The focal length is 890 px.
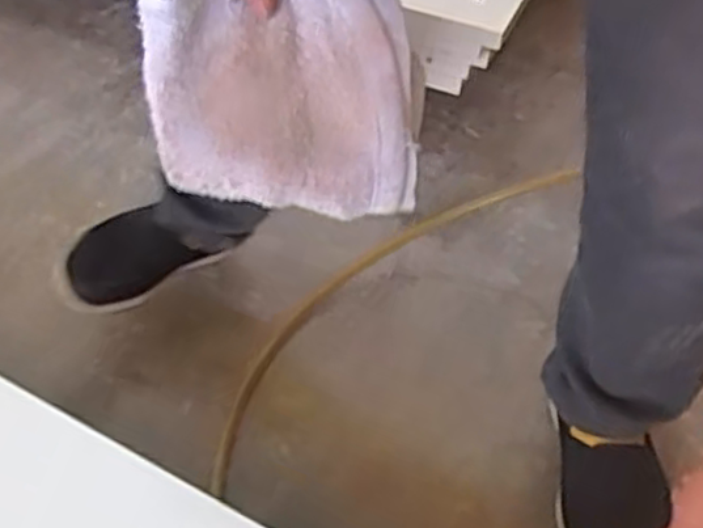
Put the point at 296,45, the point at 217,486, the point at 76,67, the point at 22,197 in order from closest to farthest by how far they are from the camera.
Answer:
the point at 296,45 → the point at 217,486 → the point at 22,197 → the point at 76,67

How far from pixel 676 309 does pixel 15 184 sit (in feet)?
2.675

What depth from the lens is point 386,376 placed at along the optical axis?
100.3 cm

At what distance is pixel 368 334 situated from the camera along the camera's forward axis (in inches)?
40.41

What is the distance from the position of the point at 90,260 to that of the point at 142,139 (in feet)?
1.116

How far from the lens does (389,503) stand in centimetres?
92.2

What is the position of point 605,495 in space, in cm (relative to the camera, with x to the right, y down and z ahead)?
(24.0, 22.1, 89.6)

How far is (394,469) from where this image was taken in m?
0.946

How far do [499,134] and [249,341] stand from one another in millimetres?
511

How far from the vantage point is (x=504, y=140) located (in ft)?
4.220

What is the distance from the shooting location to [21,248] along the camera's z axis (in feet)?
3.471

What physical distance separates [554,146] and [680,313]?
1.930 feet

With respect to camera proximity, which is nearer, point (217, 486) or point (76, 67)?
point (217, 486)

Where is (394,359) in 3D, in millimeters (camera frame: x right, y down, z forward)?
(47, 107, 1016)

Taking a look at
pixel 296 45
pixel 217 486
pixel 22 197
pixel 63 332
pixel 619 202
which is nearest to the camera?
pixel 296 45

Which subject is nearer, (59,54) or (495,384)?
(495,384)

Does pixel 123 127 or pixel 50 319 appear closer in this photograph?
pixel 50 319

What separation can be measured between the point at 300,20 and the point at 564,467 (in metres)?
0.582

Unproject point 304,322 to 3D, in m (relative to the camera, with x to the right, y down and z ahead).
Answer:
(-0.055, 0.068, 1.023)

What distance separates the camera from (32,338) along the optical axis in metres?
0.986

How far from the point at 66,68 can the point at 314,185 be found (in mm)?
891

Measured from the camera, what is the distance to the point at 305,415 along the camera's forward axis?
0.965 metres

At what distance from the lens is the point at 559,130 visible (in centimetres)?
127.7
